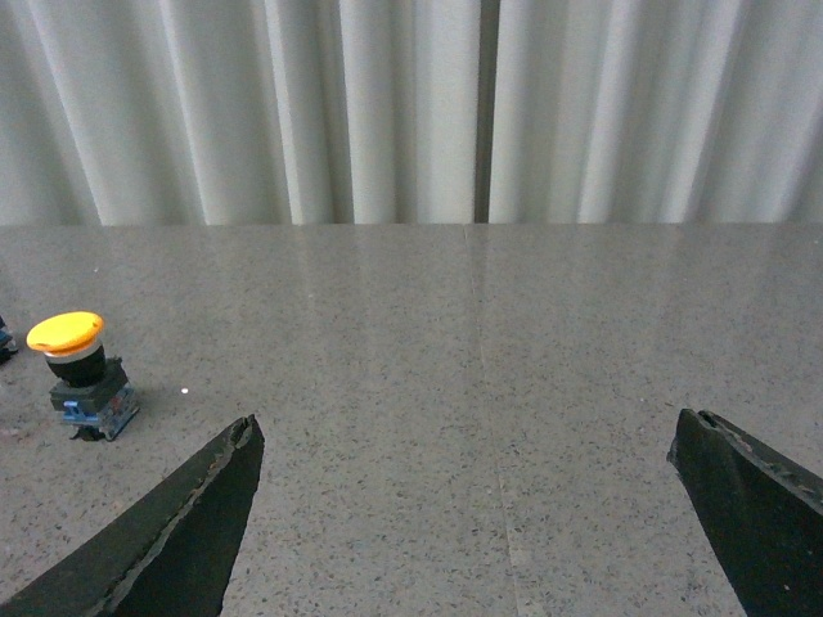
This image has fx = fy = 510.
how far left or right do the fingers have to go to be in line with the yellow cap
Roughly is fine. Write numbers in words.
Two hundred ten millimetres to the left.
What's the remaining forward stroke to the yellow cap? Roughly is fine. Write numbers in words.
One hundred seventy-two millimetres.
